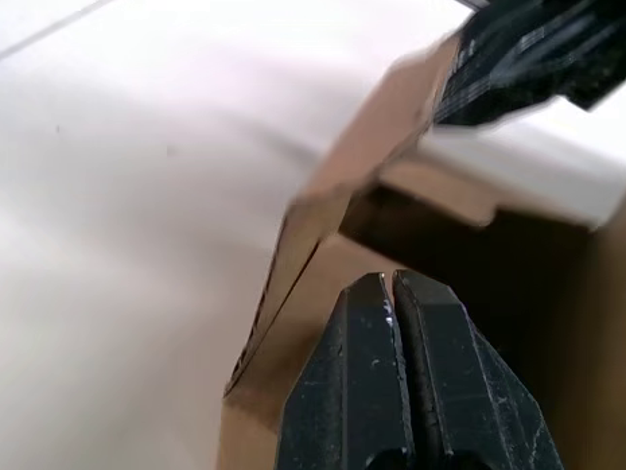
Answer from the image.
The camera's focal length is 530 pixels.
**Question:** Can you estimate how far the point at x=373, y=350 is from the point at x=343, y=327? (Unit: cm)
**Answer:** As the crow flies, the point at x=343, y=327 to the point at x=373, y=350 is 0.6 cm.

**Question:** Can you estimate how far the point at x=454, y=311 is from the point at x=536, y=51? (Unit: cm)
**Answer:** As the crow flies, the point at x=536, y=51 to the point at x=454, y=311 is 9.5 cm.

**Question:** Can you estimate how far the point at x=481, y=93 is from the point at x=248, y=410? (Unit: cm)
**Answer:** As the crow flies, the point at x=248, y=410 to the point at x=481, y=93 is 9.3 cm.

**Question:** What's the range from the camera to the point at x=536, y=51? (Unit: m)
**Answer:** The point at x=536, y=51 has a depth from the camera of 0.136 m.

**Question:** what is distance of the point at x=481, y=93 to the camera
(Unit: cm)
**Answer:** The point at x=481, y=93 has a depth from the camera of 13.2 cm.

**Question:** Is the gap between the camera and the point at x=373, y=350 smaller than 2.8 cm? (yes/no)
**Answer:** No

